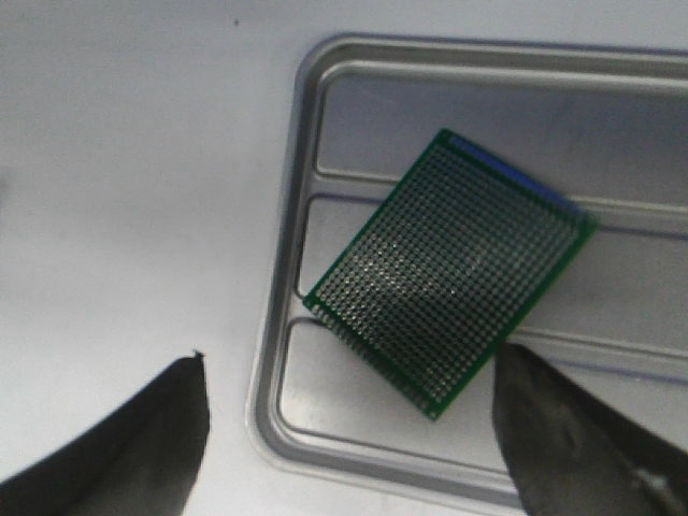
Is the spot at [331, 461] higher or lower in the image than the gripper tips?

In the image, the spot at [331, 461] appears lower than the gripper tips.

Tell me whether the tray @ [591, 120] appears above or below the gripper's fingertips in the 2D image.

The tray @ [591, 120] appears above the gripper's fingertips in the 2D image.

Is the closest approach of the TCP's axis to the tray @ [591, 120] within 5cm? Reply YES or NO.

NO

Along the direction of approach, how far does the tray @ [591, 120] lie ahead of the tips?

About 7.7cm along the axis.

